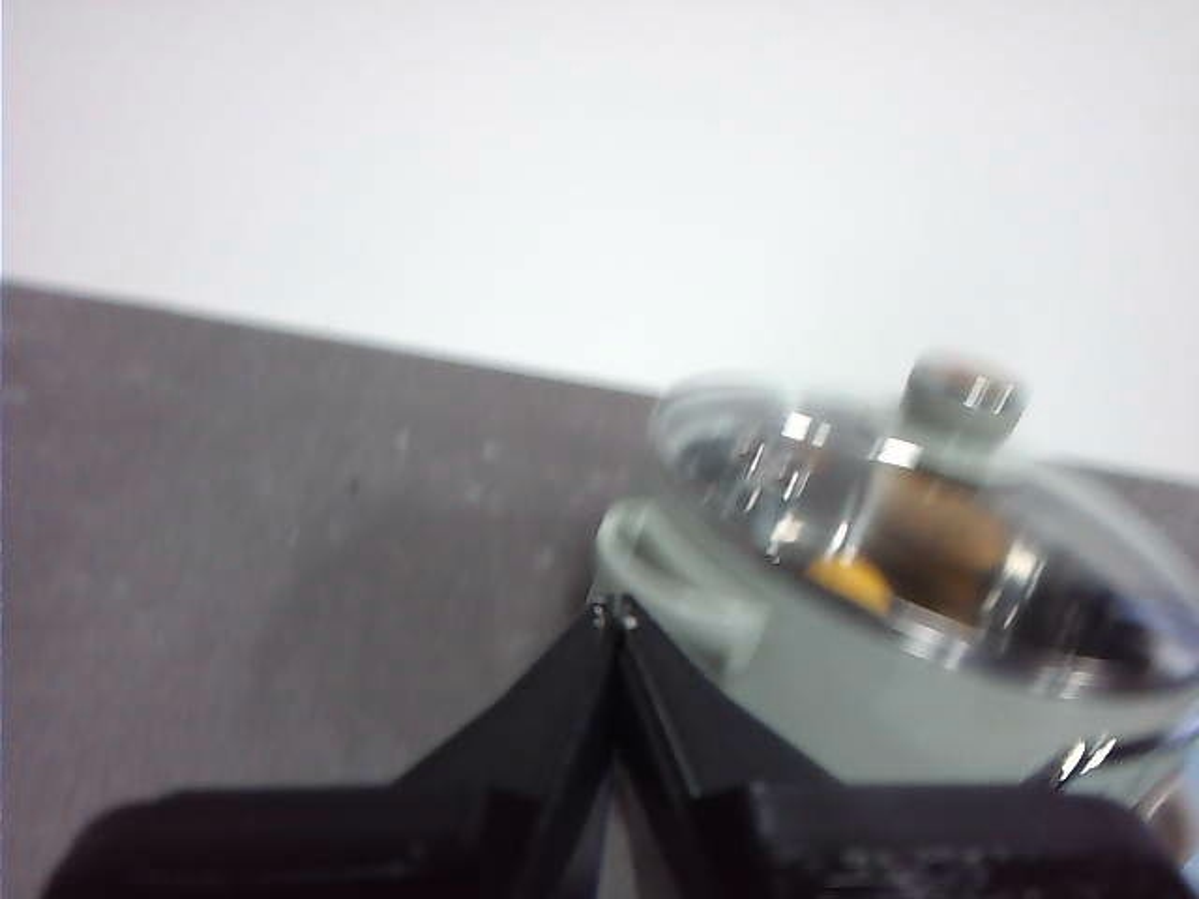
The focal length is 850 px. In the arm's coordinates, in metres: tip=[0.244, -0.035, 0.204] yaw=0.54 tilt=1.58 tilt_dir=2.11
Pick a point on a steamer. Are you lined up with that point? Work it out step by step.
Steamer: at (881, 692)
Going straight down, the gripper lands: below the picture
Gap right in the picture ≈ 0.104 m
Gap up in the picture ≈ 0.110 m
Picture right, in the arm's axes = (cos(yaw), sin(yaw)) = (cos(0.54), sin(0.54)) = (0.858, 0.514)
Picture up, in the arm's axes = (-sin(yaw), cos(yaw)) = (-0.514, 0.858)
Move = gap right × picture right + gap up × picture up = 0.104 × (0.858, 0.514) + 0.110 × (-0.514, 0.858) = (0.033, 0.148) m
Target = tip + move = (0.244, -0.035) + (0.033, 0.148) = (0.277, 0.113) m
Length of the move = √(0.033² + 0.148²) = 0.152 m
Lined up (within 0.02 m)? 0.152 ≥ 0.02, so no
